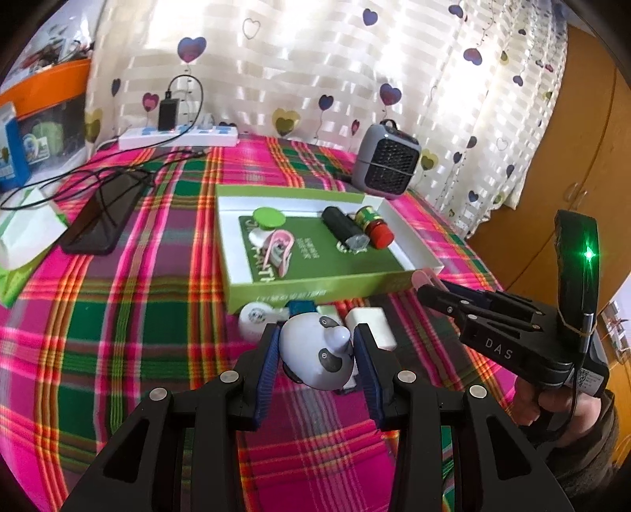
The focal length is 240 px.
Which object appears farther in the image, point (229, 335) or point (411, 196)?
point (411, 196)

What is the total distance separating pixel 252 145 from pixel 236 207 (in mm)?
269

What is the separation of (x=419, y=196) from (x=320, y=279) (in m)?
0.479

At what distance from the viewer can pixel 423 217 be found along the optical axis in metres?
0.441

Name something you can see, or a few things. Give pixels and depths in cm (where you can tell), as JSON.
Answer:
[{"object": "grey panda-shaped toy", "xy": [316, 355], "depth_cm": 10.4}, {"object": "black phone", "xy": [105, 214]}, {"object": "white power strip", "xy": [209, 137], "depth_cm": 38.8}]

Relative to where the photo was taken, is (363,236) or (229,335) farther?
(363,236)

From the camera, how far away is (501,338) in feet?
0.350

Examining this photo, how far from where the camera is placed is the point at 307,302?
0.636 ft

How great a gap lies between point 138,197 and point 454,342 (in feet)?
1.343

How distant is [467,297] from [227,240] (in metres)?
0.234

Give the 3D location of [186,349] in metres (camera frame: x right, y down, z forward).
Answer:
(-0.090, 0.058, 0.147)

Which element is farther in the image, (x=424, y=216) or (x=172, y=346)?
(x=424, y=216)

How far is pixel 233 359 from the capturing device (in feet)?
0.506

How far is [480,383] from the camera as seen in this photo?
0.195 meters

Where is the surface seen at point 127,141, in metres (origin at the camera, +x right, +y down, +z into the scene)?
(-0.357, -0.241, 0.313)

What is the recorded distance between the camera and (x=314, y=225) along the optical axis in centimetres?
29.5

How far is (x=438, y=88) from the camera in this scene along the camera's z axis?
0.499 meters

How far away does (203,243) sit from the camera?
8.66 inches
